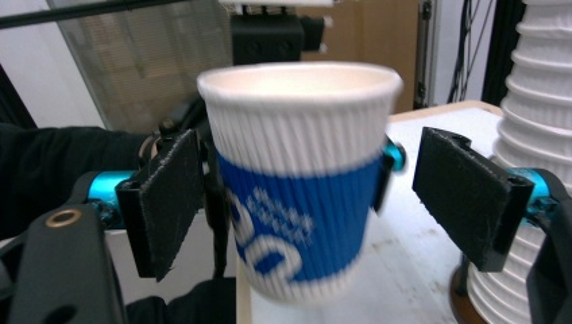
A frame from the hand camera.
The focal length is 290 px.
1. Less than 8 centimetres from the camera: is that where the cup near <301, 182> is? Answer in JSON.
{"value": false}
2. Depth comparison between point <50, 14> and point <360, 116>: which is farther? Answer in JSON.
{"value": "point <50, 14>"}
3. Say the depth of point <448, 56>. (in centimeters) Answer in JSON.
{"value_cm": 190.7}
